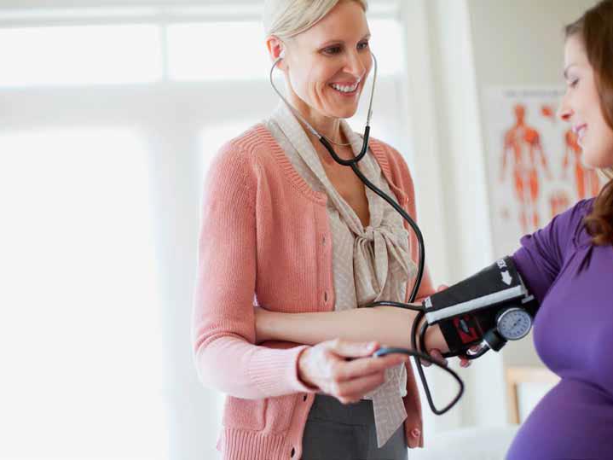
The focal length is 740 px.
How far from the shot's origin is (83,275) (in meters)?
3.16

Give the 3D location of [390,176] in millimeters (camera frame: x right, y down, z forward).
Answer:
(178, -113, 1554)

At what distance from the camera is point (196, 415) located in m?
3.21

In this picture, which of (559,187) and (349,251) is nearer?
(349,251)

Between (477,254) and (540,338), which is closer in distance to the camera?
(540,338)

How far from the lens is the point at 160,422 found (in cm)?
319

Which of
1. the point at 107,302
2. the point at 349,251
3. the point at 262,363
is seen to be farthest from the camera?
the point at 107,302

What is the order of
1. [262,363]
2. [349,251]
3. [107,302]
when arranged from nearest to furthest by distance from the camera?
[262,363], [349,251], [107,302]

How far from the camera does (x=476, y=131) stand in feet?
10.5

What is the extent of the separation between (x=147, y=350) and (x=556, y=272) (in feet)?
7.37

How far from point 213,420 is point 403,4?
2072mm

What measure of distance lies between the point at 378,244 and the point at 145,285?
2.03 meters

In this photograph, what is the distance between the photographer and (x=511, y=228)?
318cm

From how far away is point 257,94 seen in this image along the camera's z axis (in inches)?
131

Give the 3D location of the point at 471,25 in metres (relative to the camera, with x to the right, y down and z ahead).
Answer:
(0.71, -0.88, 3.17)

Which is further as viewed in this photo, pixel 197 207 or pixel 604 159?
pixel 197 207

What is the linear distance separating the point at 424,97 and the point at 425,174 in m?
0.36

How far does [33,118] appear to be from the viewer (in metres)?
3.16

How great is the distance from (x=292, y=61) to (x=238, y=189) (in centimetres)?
32

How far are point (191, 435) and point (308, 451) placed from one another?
209cm

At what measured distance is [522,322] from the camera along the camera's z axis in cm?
128

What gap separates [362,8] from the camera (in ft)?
4.65

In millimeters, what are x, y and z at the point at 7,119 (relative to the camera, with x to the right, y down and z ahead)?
(-1282, -475, 3143)
